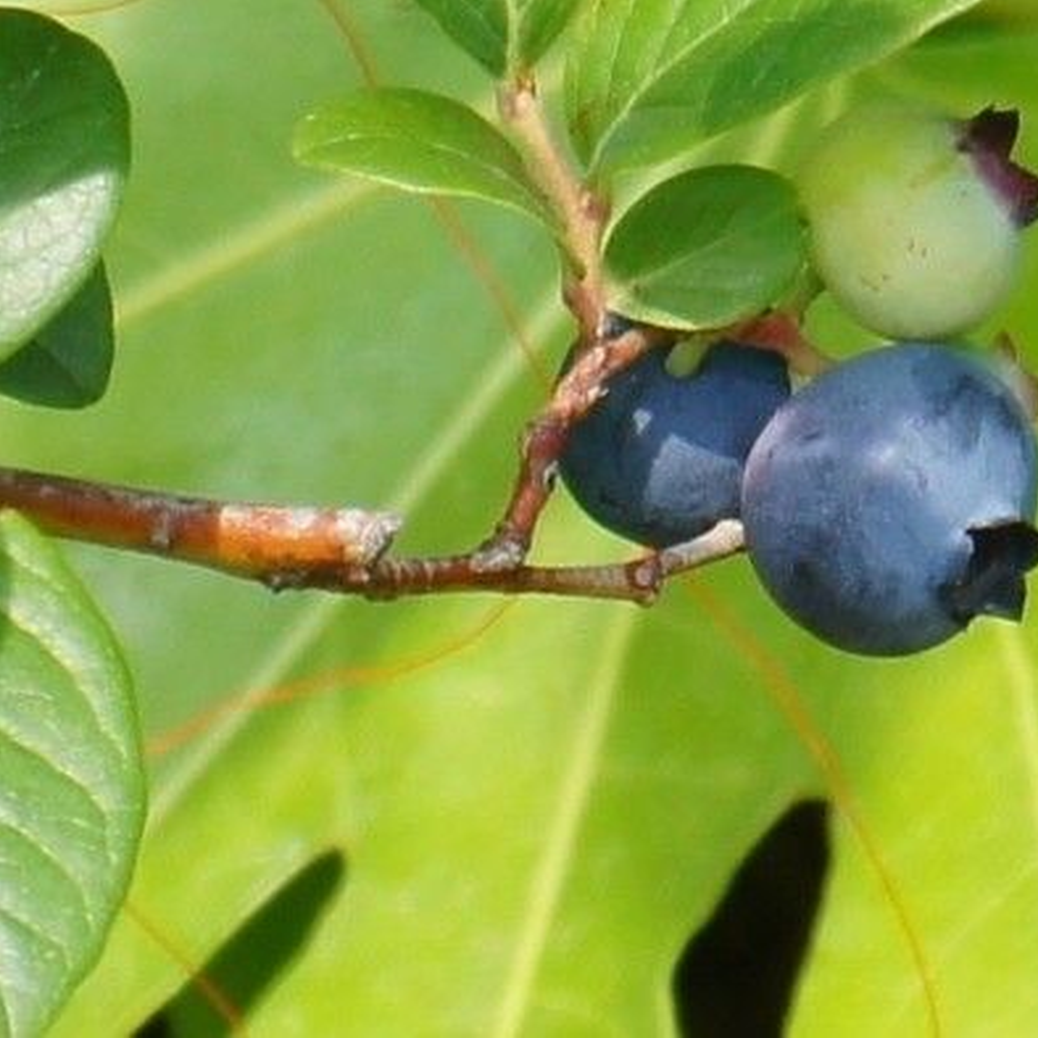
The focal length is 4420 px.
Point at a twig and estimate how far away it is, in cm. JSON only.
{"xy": [364, 530], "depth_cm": 17.8}
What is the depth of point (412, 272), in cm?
26.9
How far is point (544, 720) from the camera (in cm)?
26.7
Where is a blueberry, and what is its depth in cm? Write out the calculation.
Location: (897, 499)
Opposite edges: (799, 623), (994, 372)
Span in the image = sqrt((994 - 799)^2 + (623 - 372)^2) = 318 px
Real span: about 1.2 cm
Depth = focal length * real span / span in the image = 4420 * 1.2 / 318 = 16.7 cm
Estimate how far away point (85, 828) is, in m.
0.179
